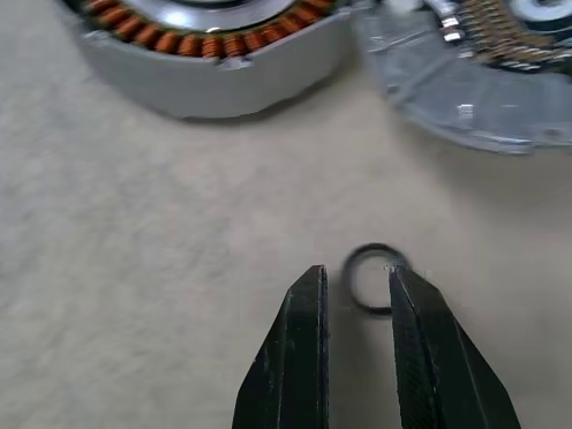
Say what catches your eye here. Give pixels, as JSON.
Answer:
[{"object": "small dark ring", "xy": [375, 247]}]

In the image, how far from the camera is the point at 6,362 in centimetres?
10.5

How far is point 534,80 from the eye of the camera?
90mm

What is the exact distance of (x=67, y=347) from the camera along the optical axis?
0.349ft

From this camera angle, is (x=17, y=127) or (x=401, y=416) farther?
(x=17, y=127)

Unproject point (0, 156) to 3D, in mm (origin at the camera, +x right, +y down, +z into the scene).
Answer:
(-76, -15, 124)

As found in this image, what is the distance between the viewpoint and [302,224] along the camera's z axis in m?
0.12

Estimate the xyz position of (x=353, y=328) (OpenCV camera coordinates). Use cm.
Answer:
(1.5, 2.5, 10.2)

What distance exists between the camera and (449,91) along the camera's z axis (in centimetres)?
9.4

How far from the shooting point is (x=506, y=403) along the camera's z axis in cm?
6.5

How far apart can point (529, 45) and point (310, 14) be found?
0.176 ft

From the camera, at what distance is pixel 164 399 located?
0.10 metres

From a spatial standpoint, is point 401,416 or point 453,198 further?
point 453,198

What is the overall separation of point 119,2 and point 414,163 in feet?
0.29

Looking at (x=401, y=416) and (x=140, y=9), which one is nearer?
(x=401, y=416)

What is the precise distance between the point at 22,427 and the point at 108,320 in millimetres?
27

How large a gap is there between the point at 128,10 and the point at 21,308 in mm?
78

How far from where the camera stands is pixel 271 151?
0.410ft
